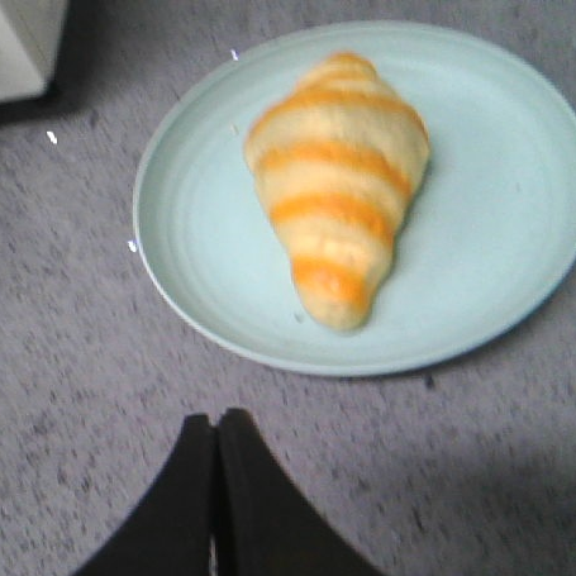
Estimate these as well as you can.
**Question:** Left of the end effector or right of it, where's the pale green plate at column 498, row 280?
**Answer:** Right

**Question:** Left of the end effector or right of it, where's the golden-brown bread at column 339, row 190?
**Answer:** Right

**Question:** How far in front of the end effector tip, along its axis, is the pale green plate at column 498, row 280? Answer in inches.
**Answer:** 5.8 in

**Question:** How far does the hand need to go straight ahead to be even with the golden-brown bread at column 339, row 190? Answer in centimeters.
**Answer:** 15.9 cm

